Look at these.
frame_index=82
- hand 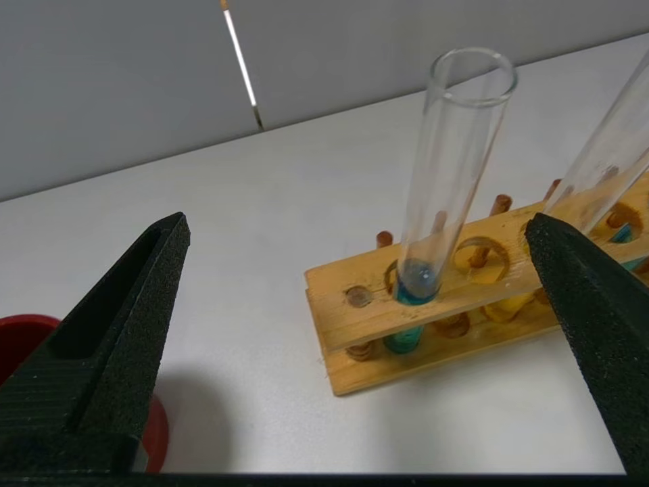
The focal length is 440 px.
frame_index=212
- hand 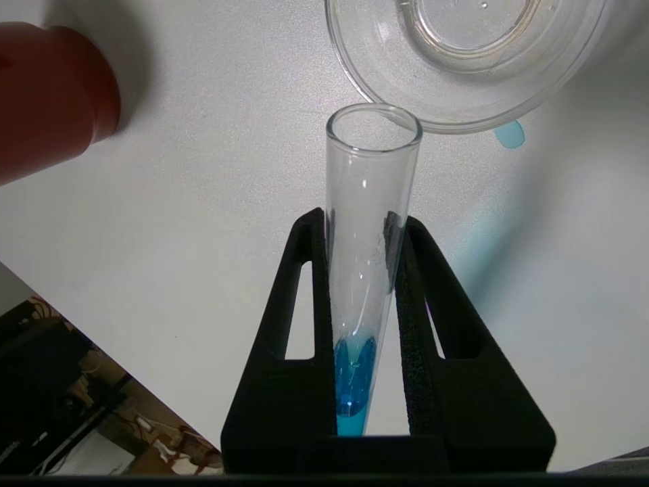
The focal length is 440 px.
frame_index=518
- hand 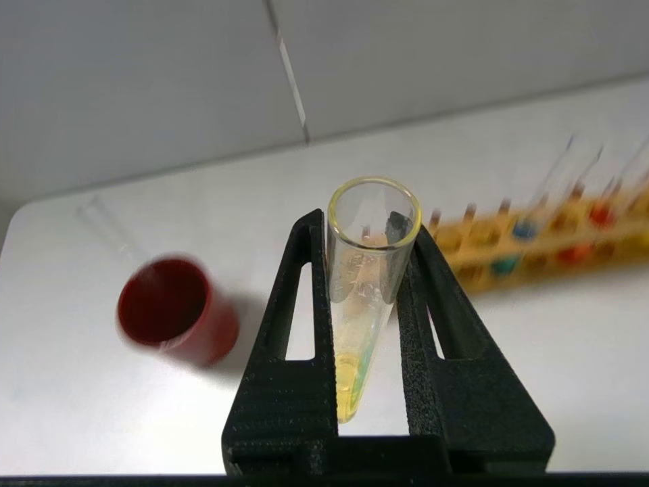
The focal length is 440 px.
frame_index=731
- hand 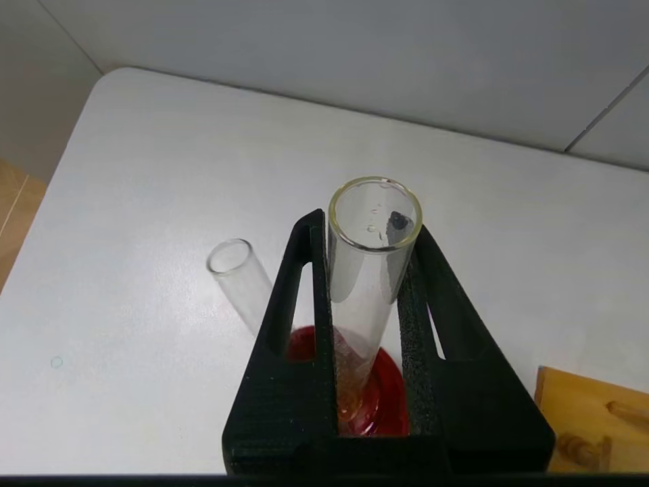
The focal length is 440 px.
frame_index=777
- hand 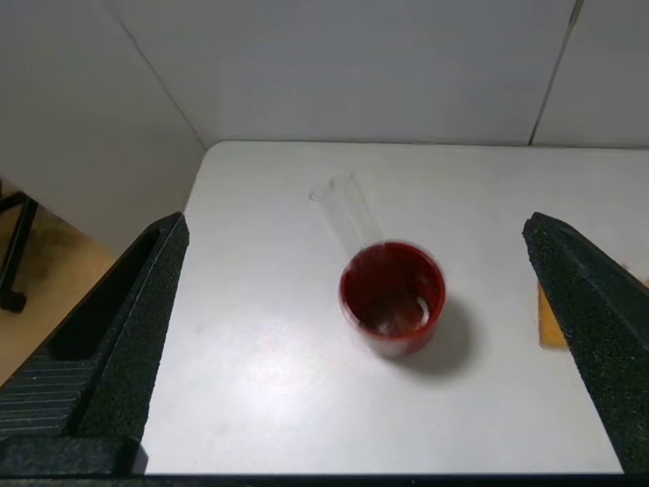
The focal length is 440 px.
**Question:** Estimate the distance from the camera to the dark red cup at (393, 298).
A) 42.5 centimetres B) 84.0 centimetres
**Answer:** A)

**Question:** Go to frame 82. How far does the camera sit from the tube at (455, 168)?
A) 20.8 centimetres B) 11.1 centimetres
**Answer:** B)

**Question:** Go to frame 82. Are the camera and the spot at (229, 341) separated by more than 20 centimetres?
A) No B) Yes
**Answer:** B)

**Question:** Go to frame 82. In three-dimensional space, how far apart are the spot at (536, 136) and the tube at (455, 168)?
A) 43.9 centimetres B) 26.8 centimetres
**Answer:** B)

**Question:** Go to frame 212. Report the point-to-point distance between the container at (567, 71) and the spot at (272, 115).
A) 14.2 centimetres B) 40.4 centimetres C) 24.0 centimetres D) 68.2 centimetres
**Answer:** A)

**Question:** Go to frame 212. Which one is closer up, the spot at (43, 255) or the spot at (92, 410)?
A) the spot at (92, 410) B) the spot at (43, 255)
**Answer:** B)

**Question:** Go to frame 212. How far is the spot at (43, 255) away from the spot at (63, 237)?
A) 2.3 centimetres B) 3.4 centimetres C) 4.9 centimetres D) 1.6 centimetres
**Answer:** C)

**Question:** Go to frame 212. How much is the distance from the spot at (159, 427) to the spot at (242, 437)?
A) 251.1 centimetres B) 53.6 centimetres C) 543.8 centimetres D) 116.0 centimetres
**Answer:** A)

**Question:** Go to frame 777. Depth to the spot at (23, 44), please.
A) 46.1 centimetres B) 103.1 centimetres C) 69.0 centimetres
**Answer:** A)

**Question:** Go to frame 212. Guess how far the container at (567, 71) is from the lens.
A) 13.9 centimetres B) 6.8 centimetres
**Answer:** A)

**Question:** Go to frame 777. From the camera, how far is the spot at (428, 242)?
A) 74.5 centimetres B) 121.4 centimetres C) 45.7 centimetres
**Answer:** C)

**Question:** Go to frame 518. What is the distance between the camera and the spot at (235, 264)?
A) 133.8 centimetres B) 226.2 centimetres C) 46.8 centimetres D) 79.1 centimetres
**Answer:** C)

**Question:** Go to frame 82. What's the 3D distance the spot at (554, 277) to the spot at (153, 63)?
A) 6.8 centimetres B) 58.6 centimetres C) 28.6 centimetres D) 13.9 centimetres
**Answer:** C)

